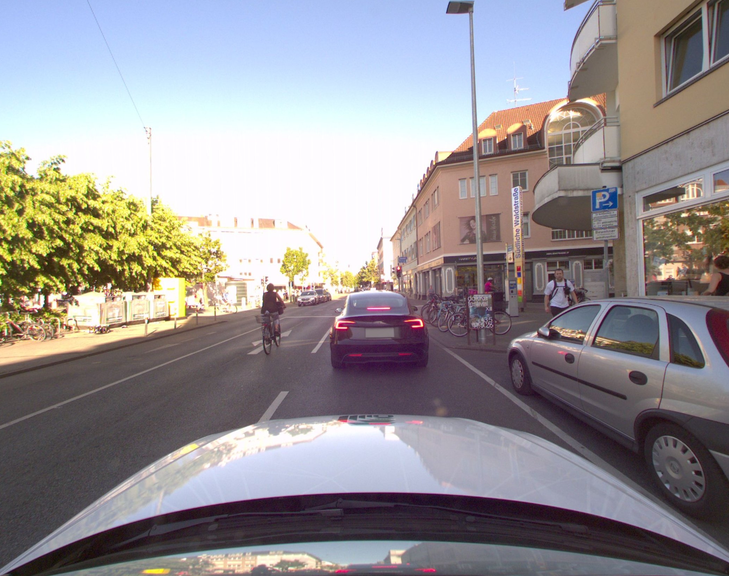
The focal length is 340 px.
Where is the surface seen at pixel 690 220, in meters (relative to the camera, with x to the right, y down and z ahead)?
(7.87, -1.61, 8.27)

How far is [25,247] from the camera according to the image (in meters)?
11.7

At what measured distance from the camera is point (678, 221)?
27.2ft

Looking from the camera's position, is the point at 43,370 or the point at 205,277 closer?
the point at 43,370

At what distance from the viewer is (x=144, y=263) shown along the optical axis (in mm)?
17021

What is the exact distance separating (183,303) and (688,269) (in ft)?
72.1

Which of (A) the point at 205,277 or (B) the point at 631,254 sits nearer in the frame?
(B) the point at 631,254

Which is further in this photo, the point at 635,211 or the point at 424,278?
the point at 424,278

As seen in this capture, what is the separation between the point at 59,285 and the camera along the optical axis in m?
12.9

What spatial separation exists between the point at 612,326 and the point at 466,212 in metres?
25.1

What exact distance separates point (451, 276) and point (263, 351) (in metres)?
21.6

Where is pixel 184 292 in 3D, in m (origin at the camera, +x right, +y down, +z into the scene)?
(-10.78, 0.28, 20.20)

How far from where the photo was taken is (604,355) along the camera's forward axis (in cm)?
307

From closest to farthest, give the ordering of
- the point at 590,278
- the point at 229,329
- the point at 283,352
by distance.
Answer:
the point at 283,352 → the point at 229,329 → the point at 590,278

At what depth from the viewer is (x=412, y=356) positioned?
228 inches

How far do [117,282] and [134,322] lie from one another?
2.55 meters

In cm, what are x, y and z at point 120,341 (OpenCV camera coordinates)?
(-839, 183, 1160)

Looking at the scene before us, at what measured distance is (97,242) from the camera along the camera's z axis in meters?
14.5

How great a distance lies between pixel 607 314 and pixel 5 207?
56.9ft

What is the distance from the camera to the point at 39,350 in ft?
32.8

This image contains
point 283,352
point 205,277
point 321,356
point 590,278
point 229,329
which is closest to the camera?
point 321,356

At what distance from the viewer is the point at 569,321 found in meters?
3.85

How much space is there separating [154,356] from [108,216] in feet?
33.8
